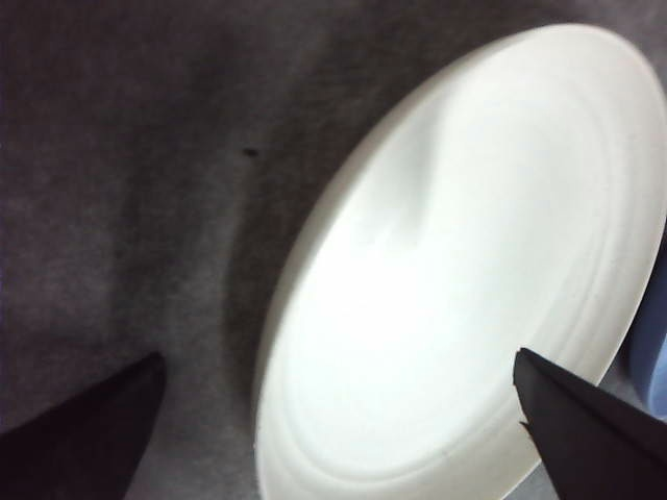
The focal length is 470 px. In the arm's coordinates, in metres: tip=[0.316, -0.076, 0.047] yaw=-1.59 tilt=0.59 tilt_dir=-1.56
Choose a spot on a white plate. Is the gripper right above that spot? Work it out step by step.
White plate: at (490, 224)
Spot straight below the gripper: (298, 325)
Gap right in the picture ≈ 0.087 m
Gap up in the picture ≈ 0.017 m
Picture right, in the arm's axes = (cos(yaw), sin(yaw)) = (cos(-1.59), sin(-1.59)) = (-0.019, -1.000)
Picture up, in the arm's axes = (-sin(yaw), cos(yaw)) = (1.000, -0.019)
Move = gap right * picture right + gap up * picture up = 0.087 * (-0.019, -1.000) + 0.017 * (1.000, -0.019) = (0.015, -0.087) m
Target = tip + move = (0.316, -0.076) + (0.015, -0.087) = (0.331, -0.163) m
Distance to move = sqrt(0.015^2 + (-0.087)^2) = 0.088 m
Lined up (within 0.02 m)? 0.088 >= 0.02, so no
